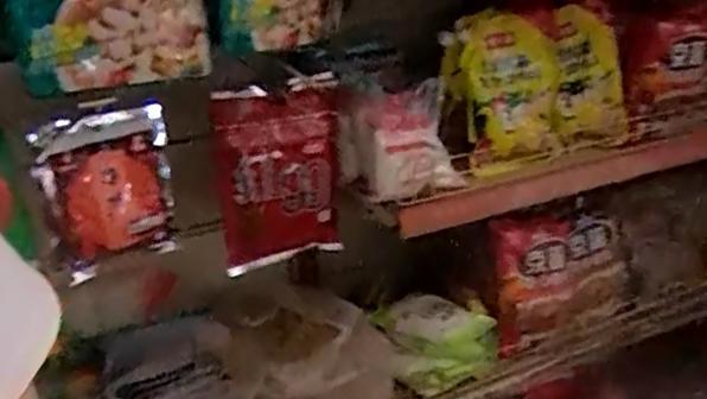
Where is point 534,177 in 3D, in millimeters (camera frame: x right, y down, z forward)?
(272, -33, 1056)

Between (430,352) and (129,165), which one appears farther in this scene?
(430,352)

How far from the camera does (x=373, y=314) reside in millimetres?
1124

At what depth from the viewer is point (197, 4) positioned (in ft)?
2.297

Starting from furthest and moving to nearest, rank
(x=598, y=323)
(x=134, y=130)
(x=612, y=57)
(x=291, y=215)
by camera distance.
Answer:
(x=598, y=323)
(x=612, y=57)
(x=291, y=215)
(x=134, y=130)

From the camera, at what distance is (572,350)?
3.796ft

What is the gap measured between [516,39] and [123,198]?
0.601 meters

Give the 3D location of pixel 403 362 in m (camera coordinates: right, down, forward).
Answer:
(0.078, 0.253, 1.087)

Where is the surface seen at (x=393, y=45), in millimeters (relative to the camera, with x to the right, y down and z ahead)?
(56, -217, 992)

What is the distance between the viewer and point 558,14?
103.4 centimetres

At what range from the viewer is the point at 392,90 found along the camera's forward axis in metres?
1.037

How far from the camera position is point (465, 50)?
3.312 feet

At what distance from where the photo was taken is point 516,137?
1.018 meters

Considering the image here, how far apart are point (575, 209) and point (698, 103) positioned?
264 mm

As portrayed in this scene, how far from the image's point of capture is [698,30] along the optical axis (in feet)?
3.292

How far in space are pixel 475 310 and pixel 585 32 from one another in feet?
1.511

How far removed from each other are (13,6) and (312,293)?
61.9 centimetres

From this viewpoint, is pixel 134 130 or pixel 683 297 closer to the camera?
pixel 134 130

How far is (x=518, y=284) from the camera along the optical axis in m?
1.136

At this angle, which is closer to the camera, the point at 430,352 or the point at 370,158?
the point at 370,158

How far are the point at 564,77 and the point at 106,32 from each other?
709 mm

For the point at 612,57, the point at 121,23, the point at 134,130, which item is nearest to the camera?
the point at 121,23

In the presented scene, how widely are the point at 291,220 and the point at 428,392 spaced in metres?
0.355
